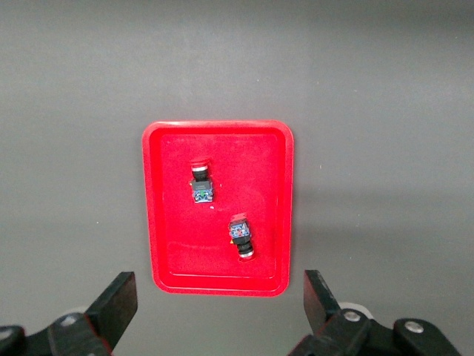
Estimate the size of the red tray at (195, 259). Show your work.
Actual size ~ 33.0 cm
Opposite edges: (218, 121), (218, 294)
Apparent size = 294 - 121 = 173 px
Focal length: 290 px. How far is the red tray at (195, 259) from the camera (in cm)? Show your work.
Distance from the camera = focal length * actual size / apparent size = 290 * 33.0 / 173 = 55.3 cm
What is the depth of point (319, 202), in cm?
53.3
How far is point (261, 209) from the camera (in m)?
0.542
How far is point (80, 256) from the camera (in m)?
0.595
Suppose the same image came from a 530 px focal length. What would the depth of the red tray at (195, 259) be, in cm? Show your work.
Distance from the camera = focal length * actual size / apparent size = 530 * 33.0 / 173 = 101.1 cm
